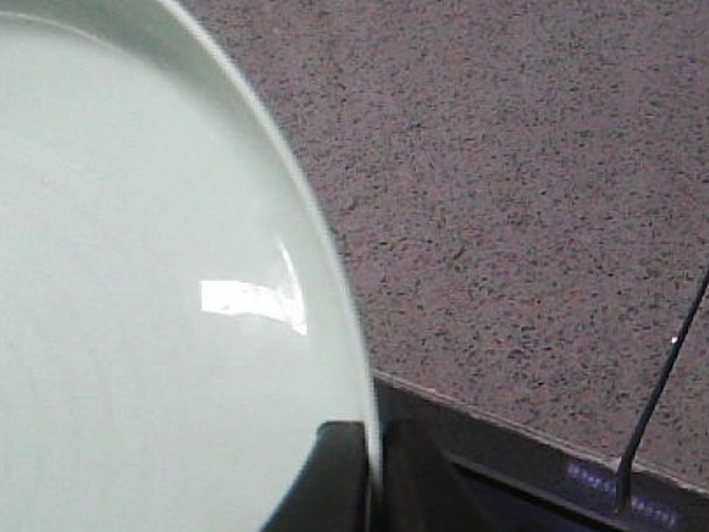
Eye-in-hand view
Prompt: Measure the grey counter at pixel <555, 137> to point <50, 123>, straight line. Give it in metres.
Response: 0.267 m

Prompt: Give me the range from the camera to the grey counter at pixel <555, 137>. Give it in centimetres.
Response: 38.4 cm

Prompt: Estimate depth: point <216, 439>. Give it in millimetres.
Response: 142 mm

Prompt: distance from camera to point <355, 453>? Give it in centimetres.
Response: 10.3 cm

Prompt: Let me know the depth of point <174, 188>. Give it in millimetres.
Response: 150 mm

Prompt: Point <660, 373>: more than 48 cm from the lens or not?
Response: no

